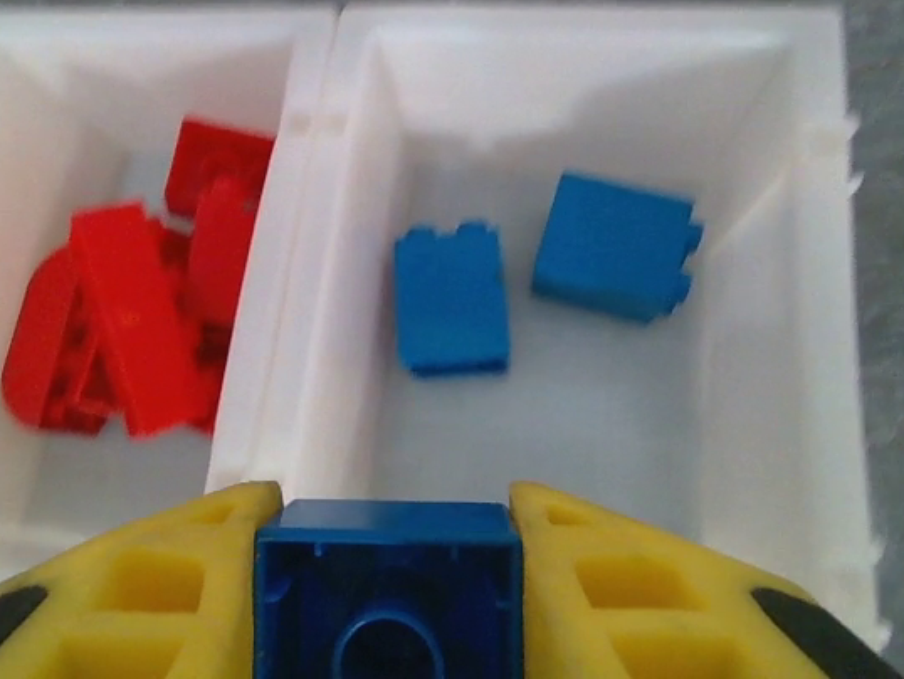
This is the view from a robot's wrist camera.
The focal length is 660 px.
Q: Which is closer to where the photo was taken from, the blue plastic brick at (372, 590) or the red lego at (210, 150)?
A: The blue plastic brick, it seems.
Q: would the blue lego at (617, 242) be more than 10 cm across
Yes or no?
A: No
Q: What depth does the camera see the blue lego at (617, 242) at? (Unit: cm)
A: 18.7 cm.
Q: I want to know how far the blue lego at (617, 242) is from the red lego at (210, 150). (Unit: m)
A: They're about 0.136 m apart.
